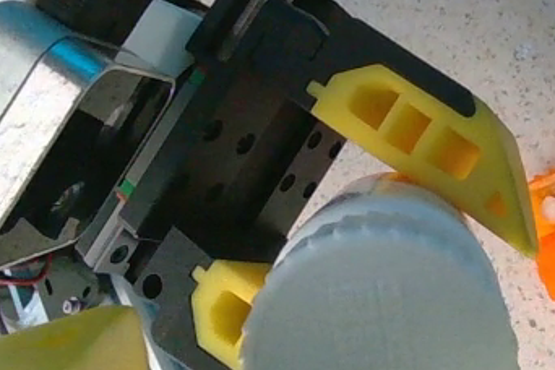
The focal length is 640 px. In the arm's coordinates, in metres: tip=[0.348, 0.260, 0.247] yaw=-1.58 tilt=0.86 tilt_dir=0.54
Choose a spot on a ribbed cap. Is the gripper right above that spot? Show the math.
Ribbed cap: pixel (380, 354)
Spot straight below the gripper: (375, 336)
Gap right in the image ≈ 0.002 m
Gap up in the image ≈ -0.002 m
Image right, in the arm's axes = (cos(yaw), sin(yaw)) = (cos(-1.58), sin(-1.58)) = (-0.009, -1.000)
Image up, in the arm's axes = (-sin(yaw), cos(yaw)) = (1.000, -0.009)
Move = gap right · image right + gap up · image up = 0.002 · (-0.009, -1.000) + (-0.002) · (1.000, -0.009) = (-0.002, -0.002) m
New position = tip + move = (0.348, 0.260) + (-0.002, -0.002) = (0.346, 0.258) m
Distance to move = √((-0.002)² + (-0.002)²) = 0.003 m
Lined up (within 0.02 m)? 0.003 < 0.02, so yes
